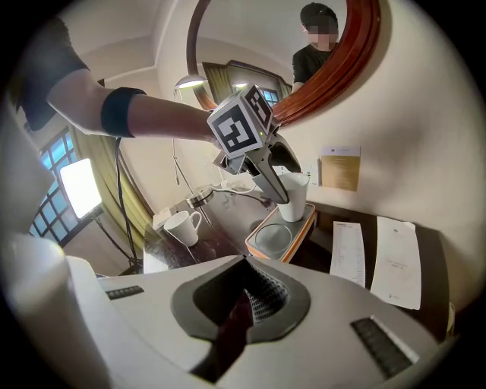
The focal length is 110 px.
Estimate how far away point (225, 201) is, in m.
0.536
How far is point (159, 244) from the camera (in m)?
0.378
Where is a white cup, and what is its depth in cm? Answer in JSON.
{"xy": [179, 226], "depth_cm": 28.5}
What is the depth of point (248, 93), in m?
0.109
